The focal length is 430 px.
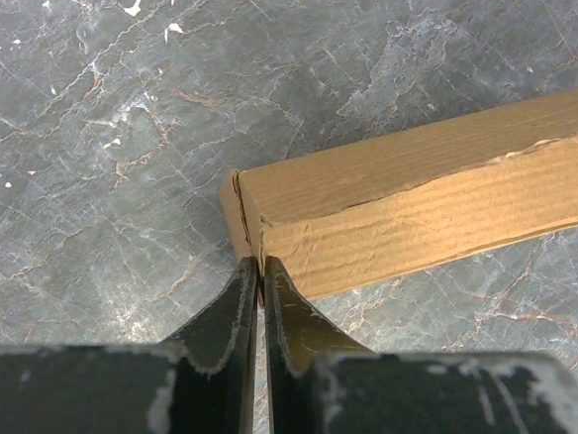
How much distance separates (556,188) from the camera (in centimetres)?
18.5

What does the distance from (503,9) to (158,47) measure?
216 millimetres

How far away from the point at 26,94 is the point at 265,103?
0.130 metres

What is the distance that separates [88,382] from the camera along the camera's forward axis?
0.032m

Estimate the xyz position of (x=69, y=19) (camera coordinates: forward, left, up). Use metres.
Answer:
(0.226, 0.120, 0.108)

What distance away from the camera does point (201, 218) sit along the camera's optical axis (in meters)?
0.236

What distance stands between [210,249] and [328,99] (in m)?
0.110

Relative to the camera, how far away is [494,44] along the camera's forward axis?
27.4 centimetres

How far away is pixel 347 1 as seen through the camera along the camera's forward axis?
25.7cm

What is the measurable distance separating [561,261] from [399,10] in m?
0.186

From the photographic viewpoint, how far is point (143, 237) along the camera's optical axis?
22.9cm

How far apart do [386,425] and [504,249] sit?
0.269 meters

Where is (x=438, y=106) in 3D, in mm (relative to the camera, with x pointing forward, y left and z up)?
(265, -91, 67)

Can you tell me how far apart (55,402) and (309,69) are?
0.243 meters

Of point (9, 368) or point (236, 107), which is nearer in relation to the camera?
point (9, 368)

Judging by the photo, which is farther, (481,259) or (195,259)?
(481,259)

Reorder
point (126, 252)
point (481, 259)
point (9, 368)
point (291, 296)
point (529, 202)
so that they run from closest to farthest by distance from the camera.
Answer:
point (9, 368), point (291, 296), point (529, 202), point (126, 252), point (481, 259)

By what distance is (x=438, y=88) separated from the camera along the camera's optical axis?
0.871 ft

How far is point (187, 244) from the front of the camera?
0.234m

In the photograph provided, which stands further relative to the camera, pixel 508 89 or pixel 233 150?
pixel 508 89

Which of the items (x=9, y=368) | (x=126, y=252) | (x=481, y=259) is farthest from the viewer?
(x=481, y=259)

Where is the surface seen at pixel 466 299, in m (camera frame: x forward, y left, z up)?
(0.264, -0.107, -0.050)

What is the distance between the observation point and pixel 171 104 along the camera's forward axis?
23.5cm
